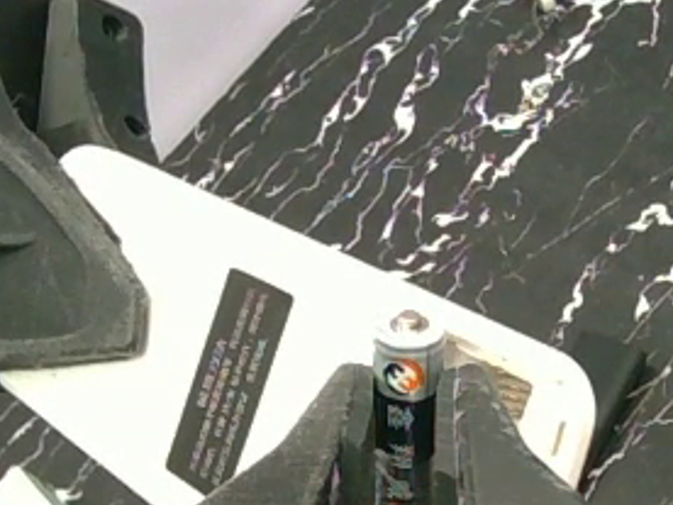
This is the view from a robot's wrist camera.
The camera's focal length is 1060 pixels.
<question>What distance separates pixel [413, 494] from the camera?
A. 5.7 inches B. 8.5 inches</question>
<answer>A</answer>
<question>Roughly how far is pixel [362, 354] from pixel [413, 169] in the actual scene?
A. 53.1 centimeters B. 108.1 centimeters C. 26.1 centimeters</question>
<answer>A</answer>
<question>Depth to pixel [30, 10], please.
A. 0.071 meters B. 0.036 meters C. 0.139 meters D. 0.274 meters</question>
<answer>D</answer>
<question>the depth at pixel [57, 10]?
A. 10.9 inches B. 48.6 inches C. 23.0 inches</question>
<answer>A</answer>
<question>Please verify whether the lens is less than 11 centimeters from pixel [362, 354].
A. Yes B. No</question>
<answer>B</answer>
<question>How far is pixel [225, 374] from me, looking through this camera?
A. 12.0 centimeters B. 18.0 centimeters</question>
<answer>B</answer>
